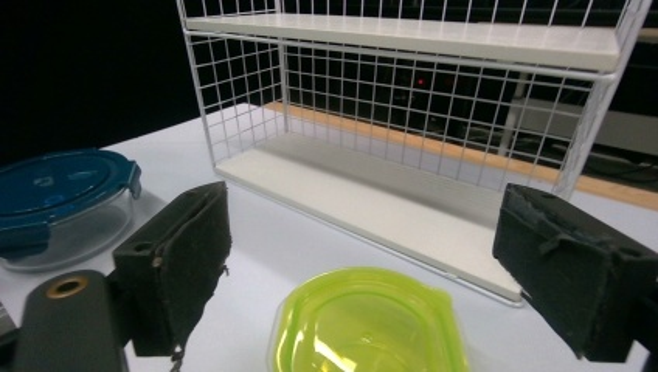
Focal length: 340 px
Operator: If I'm looking through this camera, how far away is point column 84, row 58?
Robot: 87.8 centimeters.
Operator: How far away does point column 56, row 196 sit from the point where this was shot?
Robot: 30.7 centimeters.
Operator: which is deeper point column 339, row 134 or point column 624, row 343
Robot: Point column 339, row 134.
Operator: Which is closer to the camera if you compare point column 604, row 59 and point column 264, row 290?
Robot: Point column 604, row 59.
